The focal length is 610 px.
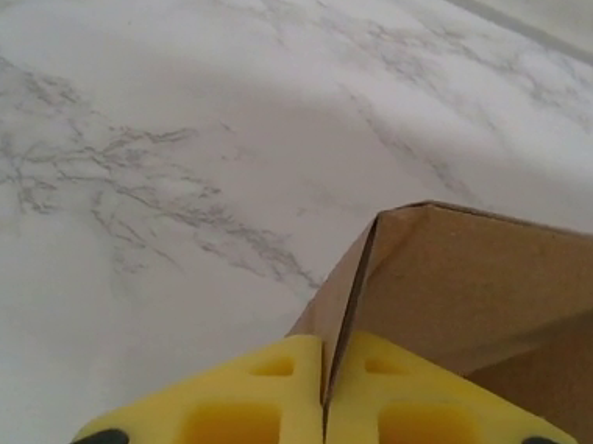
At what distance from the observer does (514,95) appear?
1.209 feet

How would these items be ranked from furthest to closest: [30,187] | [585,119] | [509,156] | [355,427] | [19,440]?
[585,119]
[509,156]
[30,187]
[19,440]
[355,427]

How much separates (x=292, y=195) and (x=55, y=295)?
10.7cm

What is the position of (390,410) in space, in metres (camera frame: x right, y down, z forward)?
(0.011, 0.022, 0.072)

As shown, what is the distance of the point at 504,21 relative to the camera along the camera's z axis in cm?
42.9

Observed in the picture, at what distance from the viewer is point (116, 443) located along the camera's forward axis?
6.5 centimetres

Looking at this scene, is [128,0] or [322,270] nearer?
[322,270]

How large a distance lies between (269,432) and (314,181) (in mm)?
215

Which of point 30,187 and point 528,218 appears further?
point 528,218

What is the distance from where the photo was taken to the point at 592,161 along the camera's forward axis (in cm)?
36.7

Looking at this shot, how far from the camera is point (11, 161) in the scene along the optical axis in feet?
0.78

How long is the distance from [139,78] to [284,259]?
0.10 m

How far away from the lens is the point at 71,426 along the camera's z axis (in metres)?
0.20

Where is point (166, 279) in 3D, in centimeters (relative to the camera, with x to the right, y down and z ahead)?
(-5.0, 2.2, 23.8)

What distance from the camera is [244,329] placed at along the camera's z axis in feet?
0.79

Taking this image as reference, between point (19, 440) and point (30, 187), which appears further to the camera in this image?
point (30, 187)

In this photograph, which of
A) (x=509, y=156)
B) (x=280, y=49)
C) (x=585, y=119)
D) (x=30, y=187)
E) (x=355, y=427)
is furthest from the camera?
(x=585, y=119)

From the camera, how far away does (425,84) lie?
344 millimetres

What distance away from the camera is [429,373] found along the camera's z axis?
0.261 feet

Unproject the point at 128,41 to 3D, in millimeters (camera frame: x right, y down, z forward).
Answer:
(-78, -85, 283)

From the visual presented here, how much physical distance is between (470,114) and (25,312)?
9.90 inches

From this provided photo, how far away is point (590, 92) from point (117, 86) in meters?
0.31

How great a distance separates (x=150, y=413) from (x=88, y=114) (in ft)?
0.69
